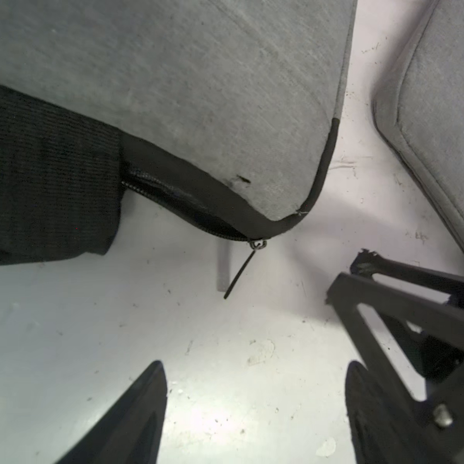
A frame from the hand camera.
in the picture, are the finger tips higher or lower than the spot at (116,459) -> Higher.
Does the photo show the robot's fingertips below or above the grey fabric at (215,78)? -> Below.
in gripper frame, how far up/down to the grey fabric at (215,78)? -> Up by 9.2 centimetres.
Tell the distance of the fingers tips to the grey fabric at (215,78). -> ~11.8 centimetres.
